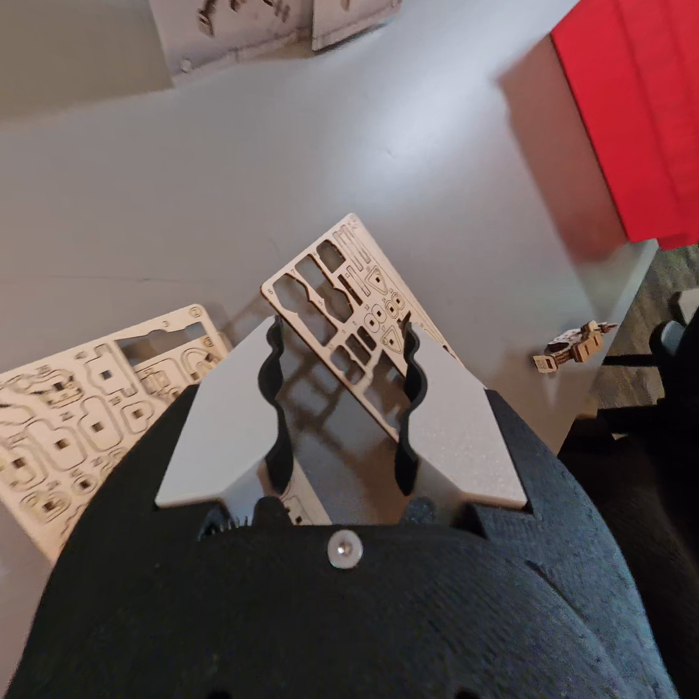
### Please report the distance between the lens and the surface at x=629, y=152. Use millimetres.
329 millimetres

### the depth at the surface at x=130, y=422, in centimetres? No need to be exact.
12 centimetres

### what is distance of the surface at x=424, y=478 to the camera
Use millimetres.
70 millimetres

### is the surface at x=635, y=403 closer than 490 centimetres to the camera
yes

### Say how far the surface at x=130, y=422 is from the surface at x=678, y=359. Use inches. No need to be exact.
20 inches

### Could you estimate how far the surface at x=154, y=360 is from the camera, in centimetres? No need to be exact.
13 centimetres

